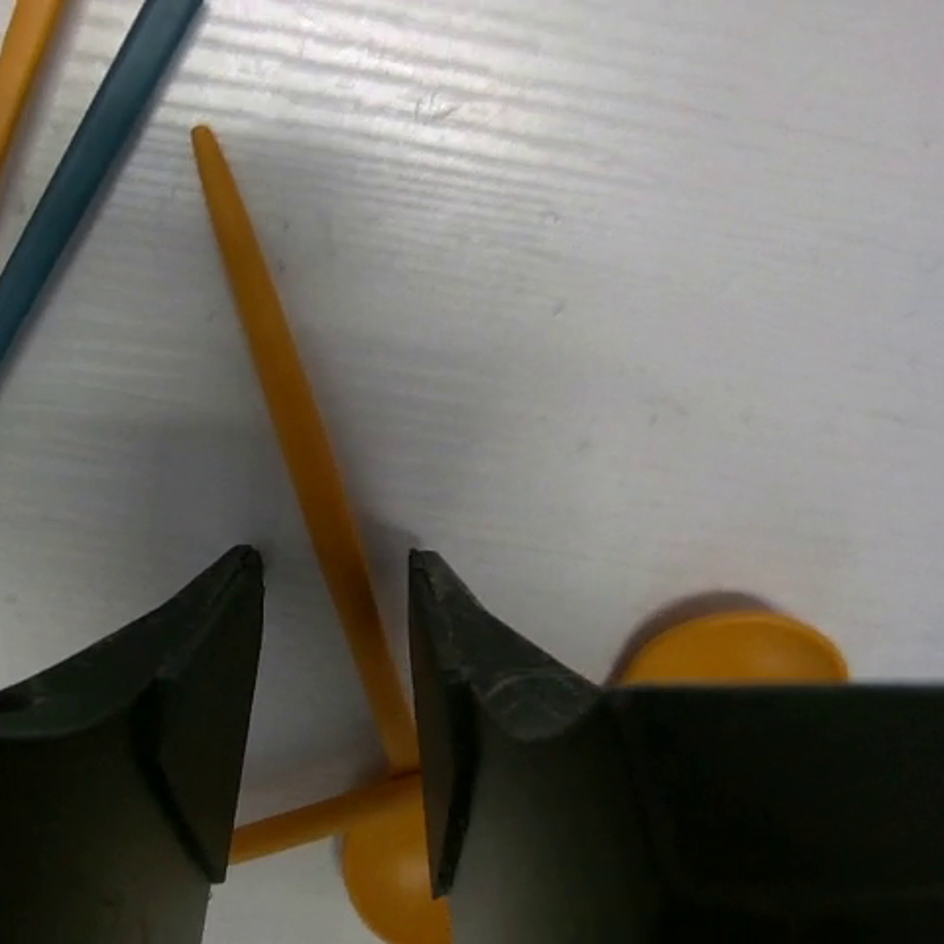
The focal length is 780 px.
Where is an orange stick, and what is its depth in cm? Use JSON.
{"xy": [286, 388], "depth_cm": 13.6}
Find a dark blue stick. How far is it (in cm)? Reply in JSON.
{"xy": [97, 158], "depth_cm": 12.0}
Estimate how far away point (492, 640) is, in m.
0.096
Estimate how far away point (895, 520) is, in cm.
16.3
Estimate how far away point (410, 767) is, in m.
0.167
